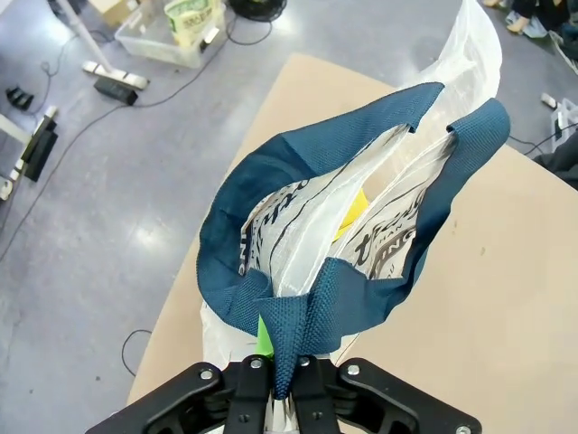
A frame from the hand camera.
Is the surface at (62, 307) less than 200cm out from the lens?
yes

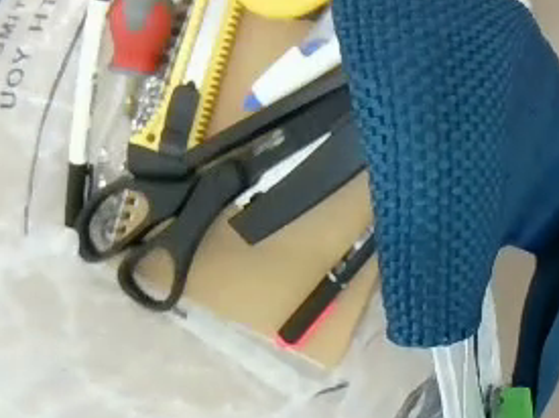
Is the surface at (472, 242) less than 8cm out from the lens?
no

